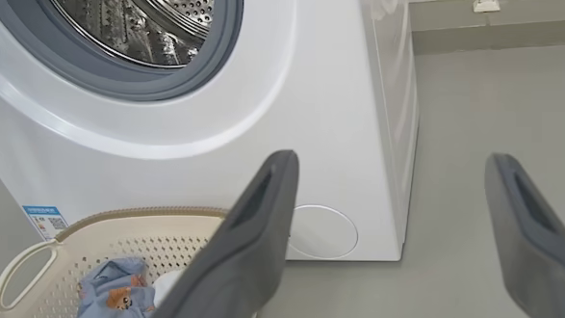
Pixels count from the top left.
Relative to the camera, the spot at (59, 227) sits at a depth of 0.832 metres.
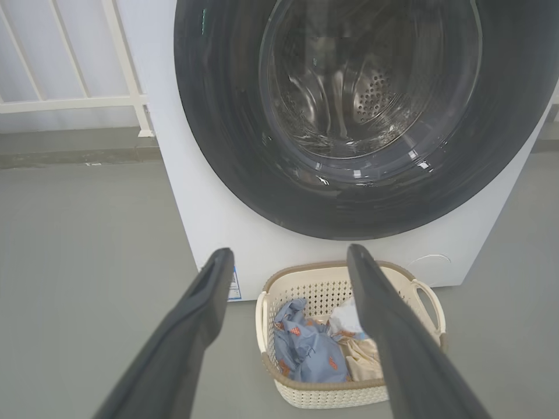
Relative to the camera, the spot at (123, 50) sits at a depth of 1.022 metres.
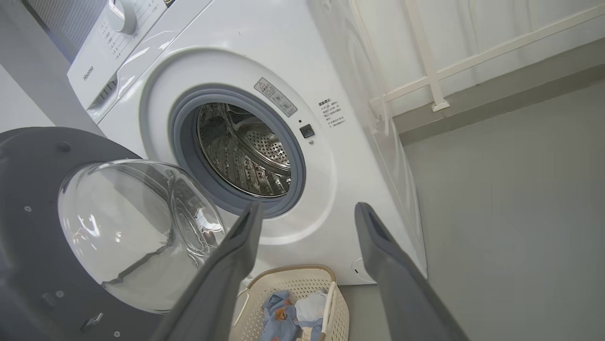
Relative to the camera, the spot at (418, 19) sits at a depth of 0.905 metres.
